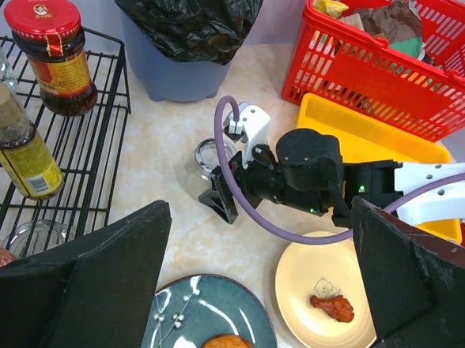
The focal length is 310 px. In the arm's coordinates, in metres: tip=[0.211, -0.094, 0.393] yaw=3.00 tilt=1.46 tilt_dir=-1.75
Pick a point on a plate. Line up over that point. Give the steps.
Plate: pixel (199, 308)
Where the gripper would land: (191, 315)
Offset right in the picture ~ 0.011 m
Offset up in the picture ~ 0.010 m
Picture right, in the arm's axes = (cos(yaw), sin(yaw)) = (cos(3.00), sin(3.00)) = (-0.990, 0.141)
Picture up, in the arm's axes = (-sin(yaw), cos(yaw)) = (-0.141, -0.990)
Move = offset right * picture right + offset up * picture up = 0.011 * (-0.990, 0.141) + 0.010 * (-0.141, -0.990) = (-0.012, -0.008) m
Target = tip + move = (0.211, -0.094) + (-0.012, -0.008) = (0.199, -0.102) m
Distance to move = sqrt((-0.012)**2 + (-0.008)**2) = 0.014 m
Lined up already (within 0.02 m)? 0.014 < 0.02, so yes
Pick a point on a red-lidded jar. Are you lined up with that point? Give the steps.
Red-lidded jar: pixel (44, 20)
Where the gripper would land: (191, 315)
Offset right in the picture ~ -0.196 m
Offset up in the picture ~ 0.223 m
Picture right, in the arm's axes = (cos(yaw), sin(yaw)) = (cos(3.00), sin(3.00)) = (-0.990, 0.141)
Picture up, in the arm's axes = (-sin(yaw), cos(yaw)) = (-0.141, -0.990)
Move = offset right * picture right + offset up * picture up = -0.196 * (-0.990, 0.141) + 0.223 * (-0.141, -0.990) = (0.163, -0.248) m
Target = tip + move = (0.211, -0.094) + (0.163, -0.248) = (0.374, -0.342) m
Distance to move = sqrt(0.163**2 + (-0.248)**2) = 0.297 m
Lined up (within 0.02 m)? 0.297 >= 0.02, so no
